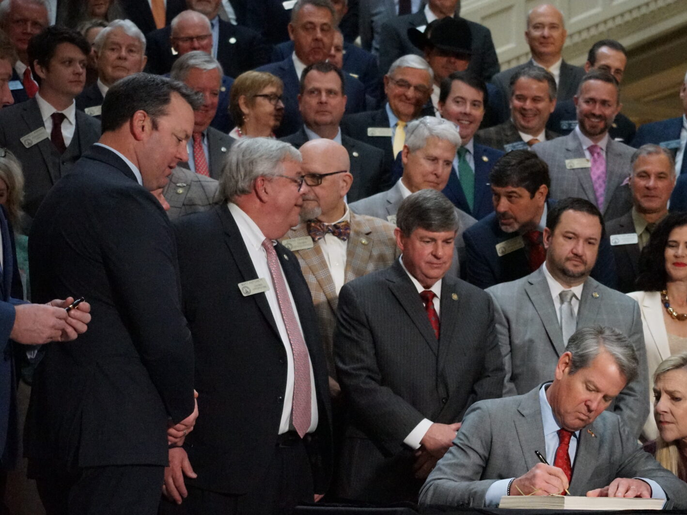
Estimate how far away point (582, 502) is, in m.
3.82
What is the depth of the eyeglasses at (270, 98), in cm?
722.0
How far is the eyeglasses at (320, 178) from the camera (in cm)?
555.3
